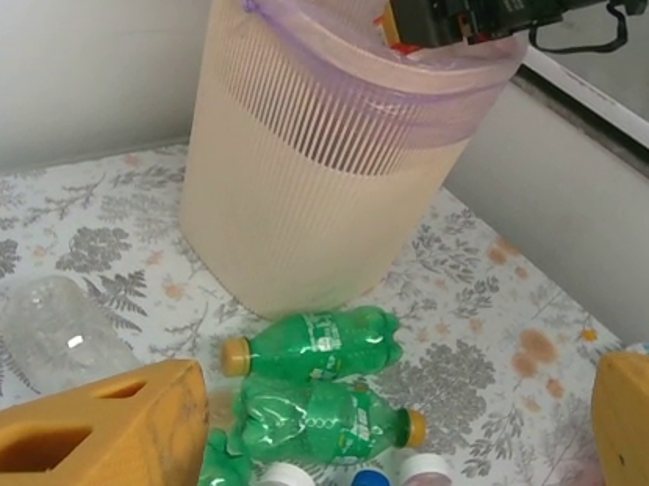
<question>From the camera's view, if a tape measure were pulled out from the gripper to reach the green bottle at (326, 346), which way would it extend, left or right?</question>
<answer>Left.</answer>
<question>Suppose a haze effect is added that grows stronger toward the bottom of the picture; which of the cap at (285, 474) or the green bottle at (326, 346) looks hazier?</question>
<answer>The cap.</answer>
